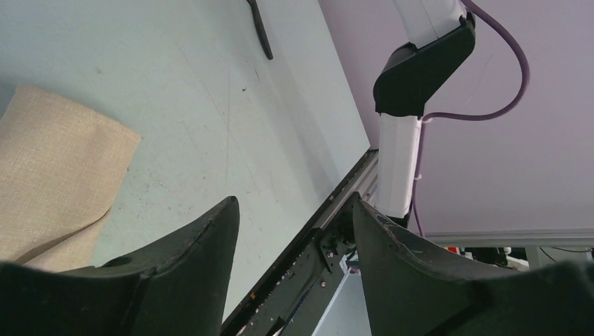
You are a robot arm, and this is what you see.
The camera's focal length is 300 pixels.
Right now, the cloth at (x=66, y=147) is 8.7 inches from the gripper tips.
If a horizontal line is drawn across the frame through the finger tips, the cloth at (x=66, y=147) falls above it.
